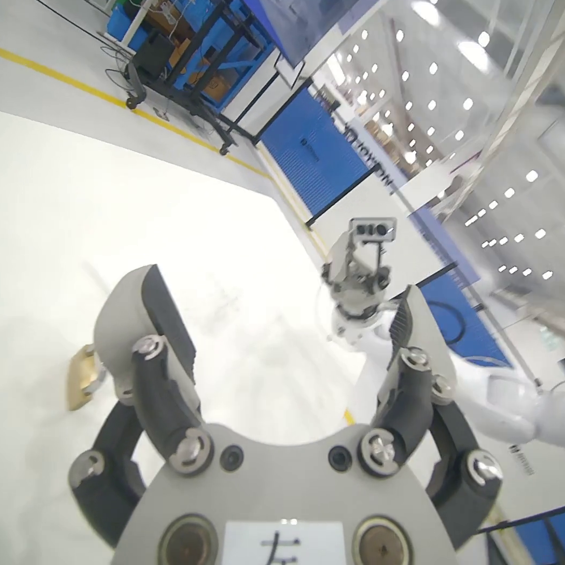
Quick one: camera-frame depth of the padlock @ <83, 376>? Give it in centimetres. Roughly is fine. 19cm.
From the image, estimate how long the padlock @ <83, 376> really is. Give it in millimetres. 46mm.
